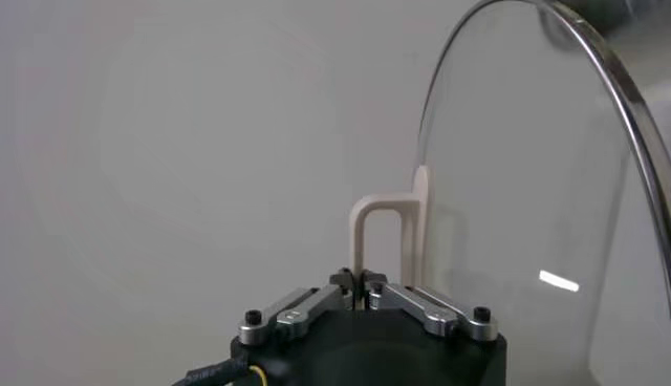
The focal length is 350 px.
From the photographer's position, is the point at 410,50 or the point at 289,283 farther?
the point at 289,283

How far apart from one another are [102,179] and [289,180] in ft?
1.146

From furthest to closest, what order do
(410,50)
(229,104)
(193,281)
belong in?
(193,281) → (229,104) → (410,50)

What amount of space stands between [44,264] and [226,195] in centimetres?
38.9

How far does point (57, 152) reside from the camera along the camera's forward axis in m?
0.618

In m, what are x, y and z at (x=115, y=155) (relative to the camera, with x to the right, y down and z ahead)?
(-0.398, -0.072, 0.610)

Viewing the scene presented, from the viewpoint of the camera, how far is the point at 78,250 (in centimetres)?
63.7

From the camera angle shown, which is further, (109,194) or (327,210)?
(109,194)

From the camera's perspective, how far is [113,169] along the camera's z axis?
613 mm

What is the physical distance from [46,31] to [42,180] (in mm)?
261

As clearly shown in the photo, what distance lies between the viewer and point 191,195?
0.603 metres

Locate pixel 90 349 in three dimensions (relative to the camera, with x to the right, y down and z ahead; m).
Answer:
(-0.478, 0.295, 0.657)

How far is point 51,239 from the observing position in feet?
2.091

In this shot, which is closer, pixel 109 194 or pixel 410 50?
pixel 410 50

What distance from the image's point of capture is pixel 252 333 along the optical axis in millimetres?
146

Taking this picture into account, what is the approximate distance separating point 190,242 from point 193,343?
193mm

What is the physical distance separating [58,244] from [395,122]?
65.6 cm

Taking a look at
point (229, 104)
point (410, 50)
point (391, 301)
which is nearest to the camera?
point (391, 301)

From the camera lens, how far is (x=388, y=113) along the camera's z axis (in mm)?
537

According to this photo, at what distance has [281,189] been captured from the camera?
57.8 centimetres

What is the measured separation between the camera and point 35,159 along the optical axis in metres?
0.623

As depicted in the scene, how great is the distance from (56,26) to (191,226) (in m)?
0.413

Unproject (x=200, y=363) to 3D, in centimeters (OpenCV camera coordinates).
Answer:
(-25.9, 31.3, 64.1)
